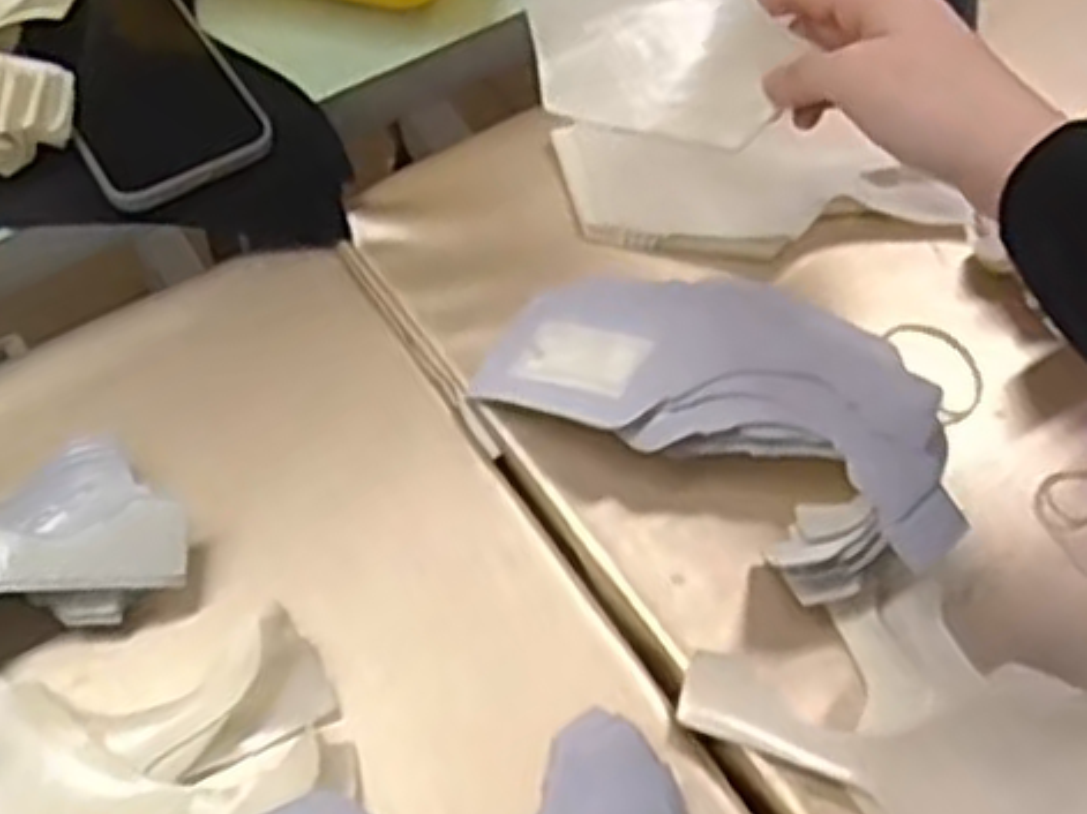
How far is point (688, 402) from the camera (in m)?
0.559
